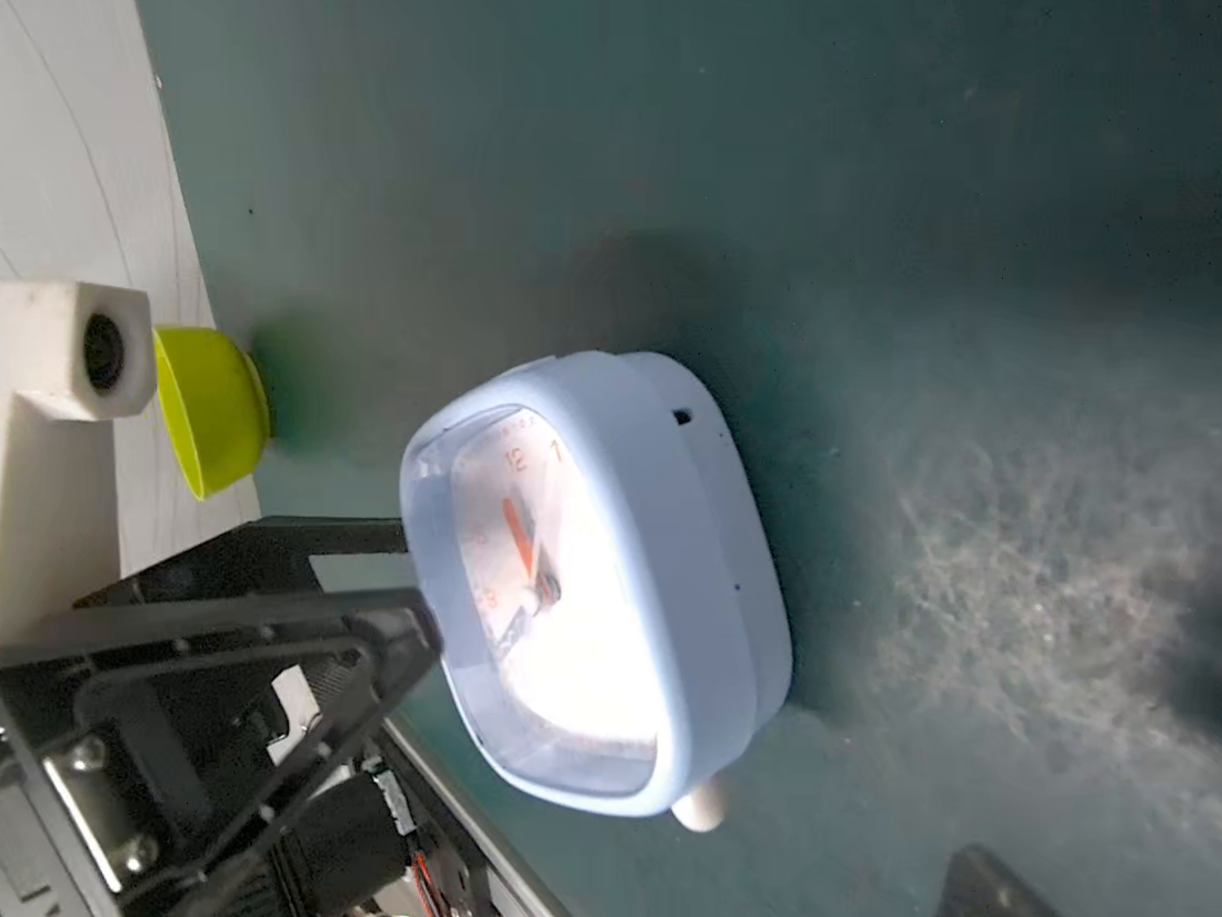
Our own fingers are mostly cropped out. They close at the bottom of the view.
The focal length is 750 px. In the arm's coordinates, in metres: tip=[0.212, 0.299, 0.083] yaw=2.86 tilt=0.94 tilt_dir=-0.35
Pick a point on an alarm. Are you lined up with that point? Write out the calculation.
Alarm: pixel (673, 636)
Spot straight below the gripper: (930, 674)
Error right in the picture ≈ -0.031 m
Error up in the picture ≈ 0.004 m
Picture right, in the arm's axes = (cos(yaw), sin(yaw)) = (cos(2.86), sin(2.86)) = (-0.961, 0.278)
Picture up, in the arm's axes = (-sin(yaw), cos(yaw)) = (-0.278, -0.961)
Move = error right × picture right + error up × picture up = -0.031 × (-0.961, 0.278) + 0.004 × (-0.278, -0.961) = (0.029, -0.012) m
Target = tip + move = (0.212, 0.299) + (0.029, -0.012) = (0.241, 0.287) m
Length of the move = √(0.029² + (-0.012)²) = 0.031 m
Lined up (within 0.02 m)? 0.031 ≥ 0.02, so no
